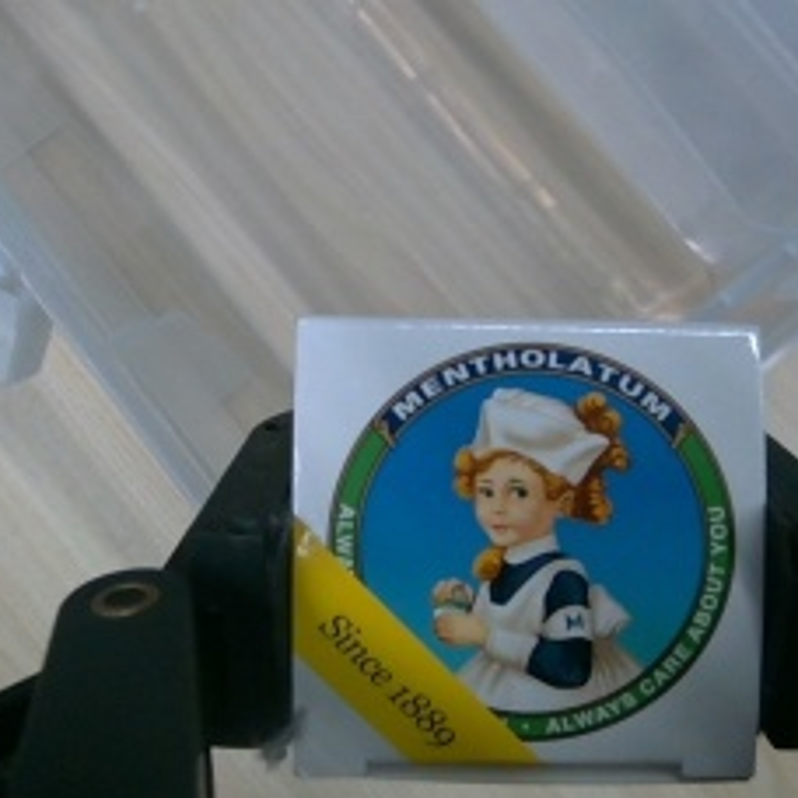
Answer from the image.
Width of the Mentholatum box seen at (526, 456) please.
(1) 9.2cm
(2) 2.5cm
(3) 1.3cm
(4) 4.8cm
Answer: 4
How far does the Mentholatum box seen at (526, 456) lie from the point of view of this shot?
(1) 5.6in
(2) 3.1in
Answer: 2
